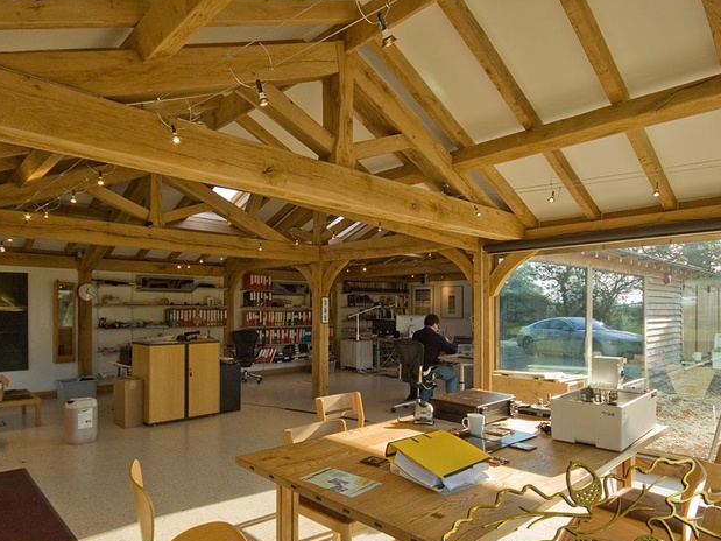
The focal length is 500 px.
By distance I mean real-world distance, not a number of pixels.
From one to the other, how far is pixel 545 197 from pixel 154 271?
7.15 m

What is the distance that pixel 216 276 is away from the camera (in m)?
10.7

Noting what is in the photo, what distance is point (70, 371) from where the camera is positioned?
8.24 metres

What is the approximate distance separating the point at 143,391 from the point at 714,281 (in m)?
6.49

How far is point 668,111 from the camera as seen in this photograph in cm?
372

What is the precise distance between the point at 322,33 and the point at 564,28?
171cm

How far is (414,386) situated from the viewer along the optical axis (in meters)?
7.81

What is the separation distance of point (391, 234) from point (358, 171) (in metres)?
4.22

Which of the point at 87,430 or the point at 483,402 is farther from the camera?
the point at 87,430

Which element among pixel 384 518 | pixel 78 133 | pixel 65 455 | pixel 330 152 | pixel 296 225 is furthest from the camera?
pixel 296 225

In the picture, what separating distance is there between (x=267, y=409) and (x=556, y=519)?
15.5 feet

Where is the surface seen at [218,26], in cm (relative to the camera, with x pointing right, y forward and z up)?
(-81, 279, 137)

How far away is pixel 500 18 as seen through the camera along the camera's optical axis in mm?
3752

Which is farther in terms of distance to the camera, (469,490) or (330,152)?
(330,152)

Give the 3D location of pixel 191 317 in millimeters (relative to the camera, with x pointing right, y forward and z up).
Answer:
(-3555, 10102, -988)

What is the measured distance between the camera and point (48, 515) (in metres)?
3.44

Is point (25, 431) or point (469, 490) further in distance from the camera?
point (25, 431)

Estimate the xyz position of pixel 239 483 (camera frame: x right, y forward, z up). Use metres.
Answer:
(-1.08, 4.27, -1.89)

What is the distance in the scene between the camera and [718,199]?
5.06 m

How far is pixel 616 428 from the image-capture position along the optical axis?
2.60 m

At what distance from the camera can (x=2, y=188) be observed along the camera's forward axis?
200 inches

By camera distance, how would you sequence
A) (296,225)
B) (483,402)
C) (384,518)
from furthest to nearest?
(296,225), (483,402), (384,518)

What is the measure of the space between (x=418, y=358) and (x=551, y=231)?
2.65 meters
